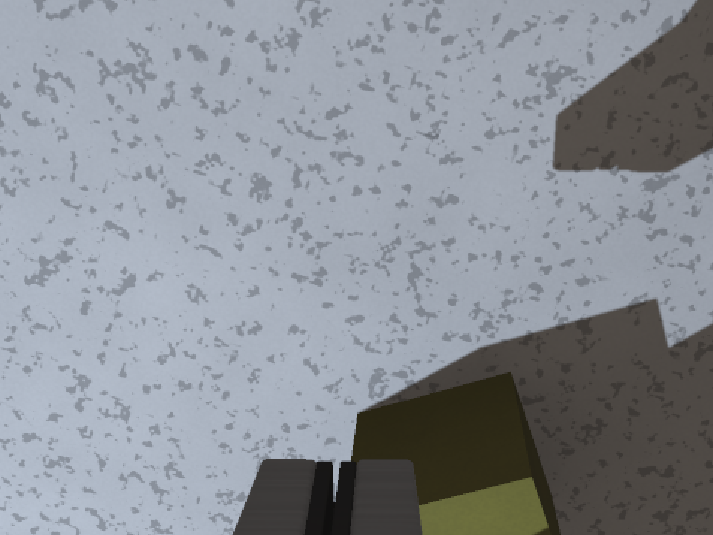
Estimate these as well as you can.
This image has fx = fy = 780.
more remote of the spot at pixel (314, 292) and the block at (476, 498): the spot at pixel (314, 292)
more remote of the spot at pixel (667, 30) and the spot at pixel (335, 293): the spot at pixel (335, 293)
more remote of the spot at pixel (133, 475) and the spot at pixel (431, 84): the spot at pixel (133, 475)
